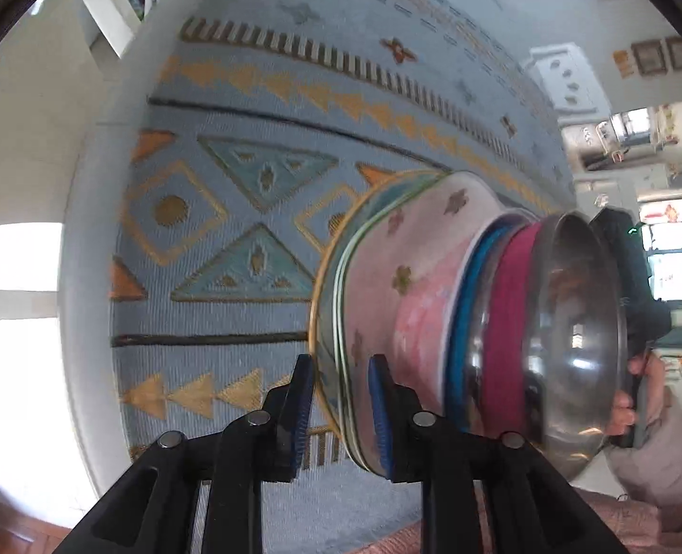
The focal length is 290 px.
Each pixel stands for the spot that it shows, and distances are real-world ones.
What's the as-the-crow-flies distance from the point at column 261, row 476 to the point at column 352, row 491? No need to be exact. 0.15 meters.
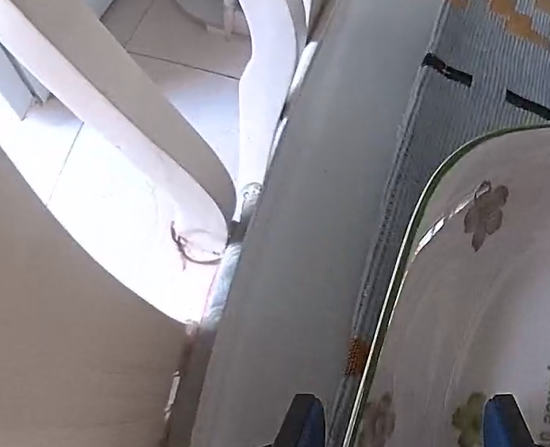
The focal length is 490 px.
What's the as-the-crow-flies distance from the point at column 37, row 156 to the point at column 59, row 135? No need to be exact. 0.06 meters.
